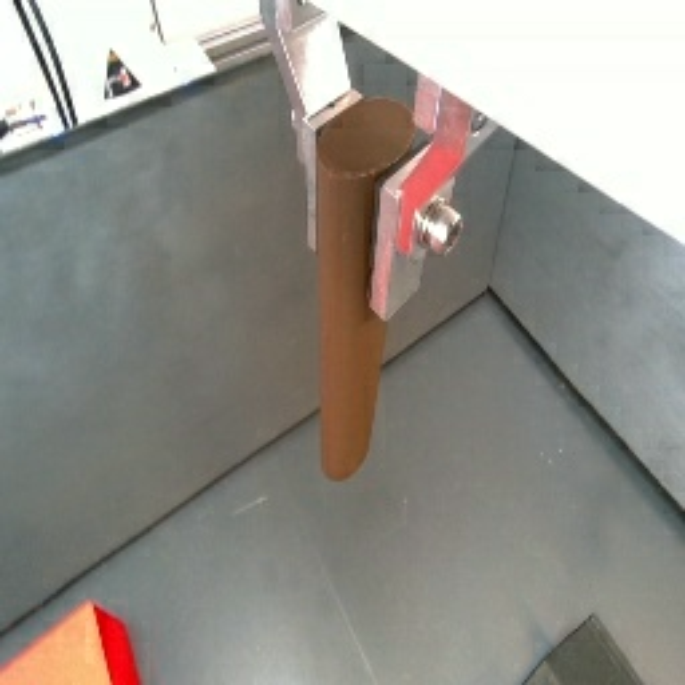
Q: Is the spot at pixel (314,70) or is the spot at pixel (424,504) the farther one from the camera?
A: spot at pixel (424,504)
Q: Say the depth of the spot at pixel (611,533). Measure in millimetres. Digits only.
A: 319
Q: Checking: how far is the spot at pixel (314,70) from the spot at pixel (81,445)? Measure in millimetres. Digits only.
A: 270
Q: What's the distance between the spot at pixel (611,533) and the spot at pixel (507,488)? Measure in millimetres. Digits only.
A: 79
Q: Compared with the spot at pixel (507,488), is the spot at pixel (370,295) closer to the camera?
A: yes
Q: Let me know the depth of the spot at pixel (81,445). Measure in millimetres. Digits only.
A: 295
